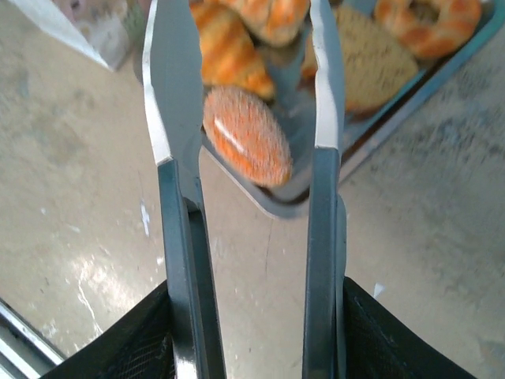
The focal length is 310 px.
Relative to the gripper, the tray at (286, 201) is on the right.
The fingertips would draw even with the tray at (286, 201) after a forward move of 20.2 cm.
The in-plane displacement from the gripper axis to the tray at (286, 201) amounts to 3.0 cm right and 8.5 cm down.
